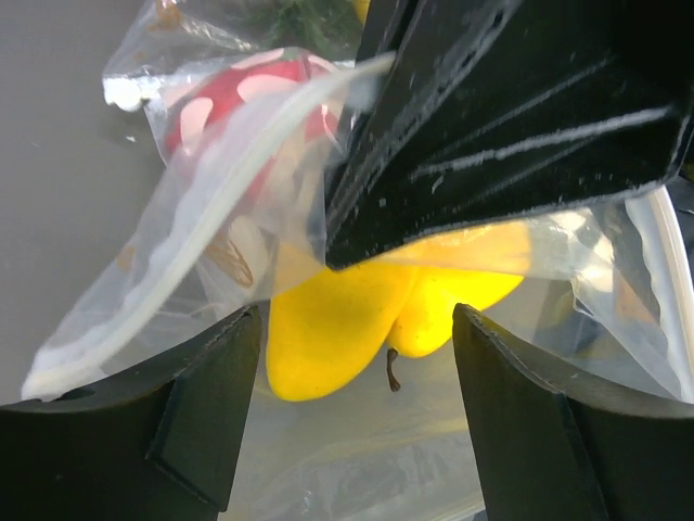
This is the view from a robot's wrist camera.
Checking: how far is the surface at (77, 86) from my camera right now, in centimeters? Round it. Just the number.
28

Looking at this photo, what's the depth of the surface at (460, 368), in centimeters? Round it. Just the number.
14

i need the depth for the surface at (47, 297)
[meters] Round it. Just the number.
0.25

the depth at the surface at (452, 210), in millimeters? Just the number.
103

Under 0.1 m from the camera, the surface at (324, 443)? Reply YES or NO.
NO

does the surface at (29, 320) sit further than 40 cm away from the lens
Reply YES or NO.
NO

